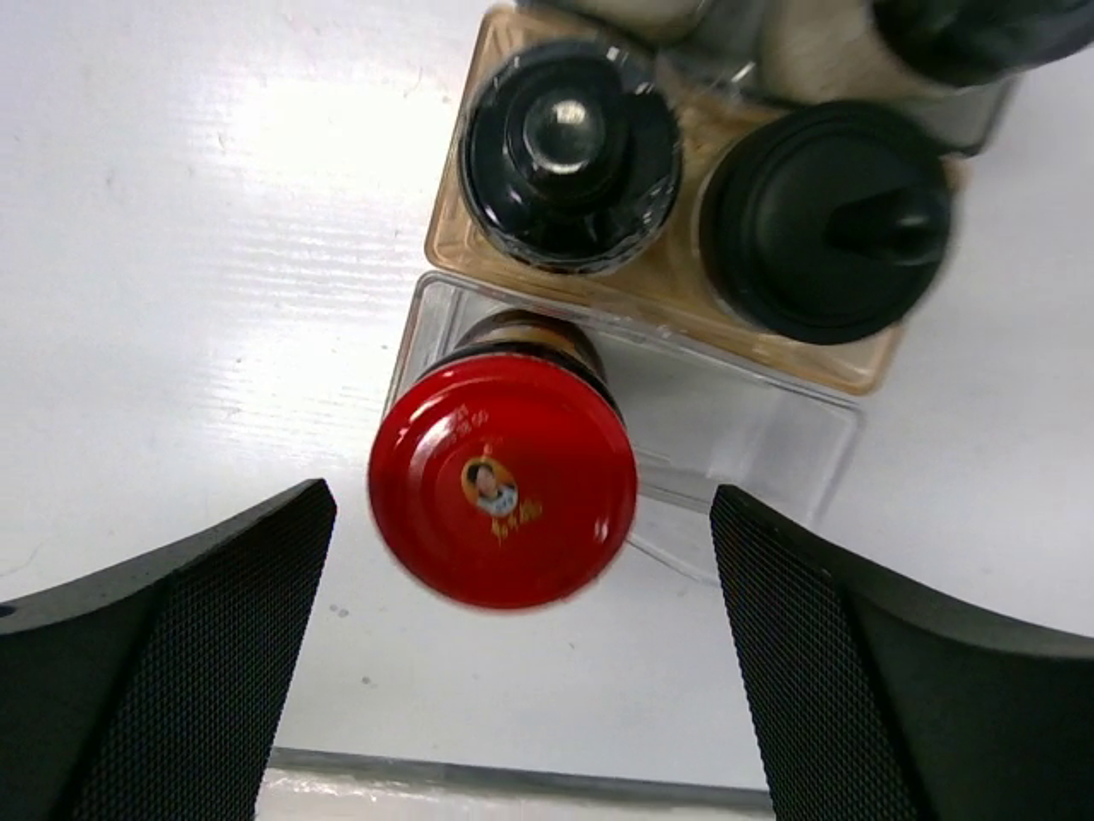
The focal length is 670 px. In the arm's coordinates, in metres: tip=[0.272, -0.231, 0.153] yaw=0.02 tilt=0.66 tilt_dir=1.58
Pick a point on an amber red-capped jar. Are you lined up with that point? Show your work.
Amber red-capped jar: pixel (503, 474)
Going straight down, the gripper lands at: (518, 490)
Gap right in the picture ≈ -0.003 m
Gap up in the picture ≈ 0.004 m
Picture right, in the arm's axes = (cos(yaw), sin(yaw)) = (cos(0.02), sin(0.02)) = (1.000, 0.020)
Picture up, in the arm's axes = (-sin(yaw), cos(yaw)) = (-0.020, 1.000)
Move = gap right · picture right + gap up · picture up = -0.003 · (1.000, 0.020) + 0.004 · (-0.020, 1.000) = (-0.003, 0.004) m
New position = tip + move = (0.272, -0.231) + (-0.003, 0.004) = (0.269, -0.227) m
Distance to move = √((-0.003)² + 0.004²) = 0.005 m
Lined up (within 0.02 m)? 0.005 < 0.02, so yes
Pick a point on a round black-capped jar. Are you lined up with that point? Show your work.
Round black-capped jar: pixel (571, 135)
Going straight down, the gripper lands at: (518, 490)
Gap right in the picture ≈ 0.012 m
Gap up in the picture ≈ 0.079 m
Picture right, in the arm's axes = (cos(yaw), sin(yaw)) = (cos(0.02), sin(0.02)) = (1.000, 0.020)
Picture up, in the arm's axes = (-sin(yaw), cos(yaw)) = (-0.020, 1.000)
Move = gap right · picture right + gap up · picture up = 0.012 · (1.000, 0.020) + 0.079 · (-0.020, 1.000) = (0.010, 0.079) m
New position = tip + move = (0.272, -0.231) + (0.010, 0.079) = (0.282, -0.152) m
Distance to move = √(0.010² + 0.079²) = 0.080 m
Lined up (within 0.02 m)? 0.080 ≥ 0.02, so no
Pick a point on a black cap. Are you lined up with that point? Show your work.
Black cap: pixel (826, 209)
Going straight down, the gripper lands at: (518, 490)
Gap right in the picture ≈ 0.075 m
Gap up in the picture ≈ 0.065 m
Picture right, in the arm's axes = (cos(yaw), sin(yaw)) = (cos(0.02), sin(0.02)) = (1.000, 0.020)
Picture up, in the arm's axes = (-sin(yaw), cos(yaw)) = (-0.020, 1.000)
Move = gap right · picture right + gap up · picture up = 0.075 · (1.000, 0.020) + 0.065 · (-0.020, 1.000) = (0.074, 0.067) m
New position = tip + move = (0.272, -0.231) + (0.074, 0.067) = (0.346, -0.164) m
Distance to move = √(0.074² + 0.067²) = 0.100 m
Lined up (within 0.02 m)? 0.100 ≥ 0.02, so no
